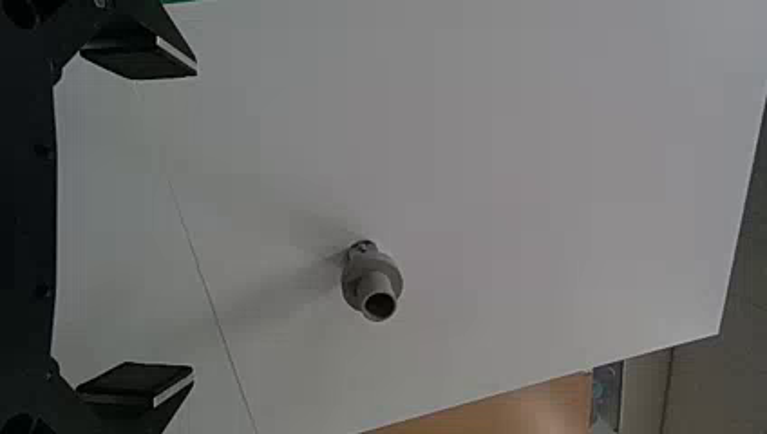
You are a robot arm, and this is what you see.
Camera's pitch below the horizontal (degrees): 68
